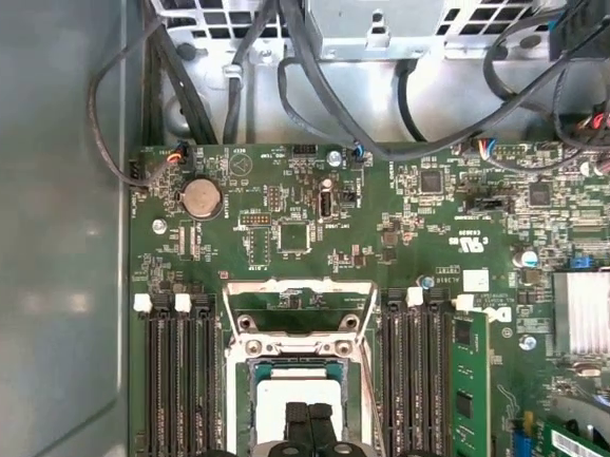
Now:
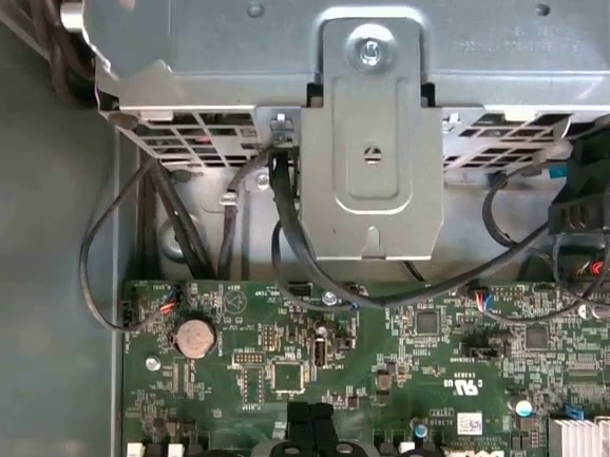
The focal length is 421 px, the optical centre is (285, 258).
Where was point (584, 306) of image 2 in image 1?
[586, 163]
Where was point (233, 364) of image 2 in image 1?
[239, 226]
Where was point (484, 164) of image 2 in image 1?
[484, 25]
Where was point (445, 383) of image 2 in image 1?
[451, 241]
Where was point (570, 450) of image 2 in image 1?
[576, 298]
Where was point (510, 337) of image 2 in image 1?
[513, 194]
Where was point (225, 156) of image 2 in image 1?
[230, 14]
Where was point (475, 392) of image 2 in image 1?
[480, 249]
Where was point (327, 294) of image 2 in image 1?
[332, 155]
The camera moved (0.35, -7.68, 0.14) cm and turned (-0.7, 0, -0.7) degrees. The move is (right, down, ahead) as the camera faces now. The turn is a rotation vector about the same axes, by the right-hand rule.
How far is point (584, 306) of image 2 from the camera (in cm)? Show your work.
In image 1: (586, 163)
Lens distortion: small
Corrected for the turn = (586, 163) rotated by (0.7, 0, 0.7) degrees = (588, 161)
Disparity in y = 161 - 306 = -145 px
Pixels from centre = 161 - 258 = -97 px
Depth = (focal length * move down - pixels from centre * move ahead) / disparity = (421 * (-7.68) - (-97) * 0.14) / (-145) = (-3233.28 - (-13.58)) / (-145) = -3219.7 / (-145) = 22.2 cm
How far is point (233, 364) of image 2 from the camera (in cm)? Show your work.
In image 1: (239, 226)
Lens distortion: small
Corrected for the turn = (239, 226) rotated by (0.7, 0, 0.7) degrees = (239, 220)
Disparity in y = 220 - 364 = -144 px
Pixels from centre = 220 - 258 = -38 px
Depth = (focal length * move down - pixels from centre * move ahead) / disparity = (421 * (-7.68) - (-38) * 0.14) / (-144) = (-3233.28 - (-5.32)) / (-144) = -3227.96 / (-144) = 22.4 cm
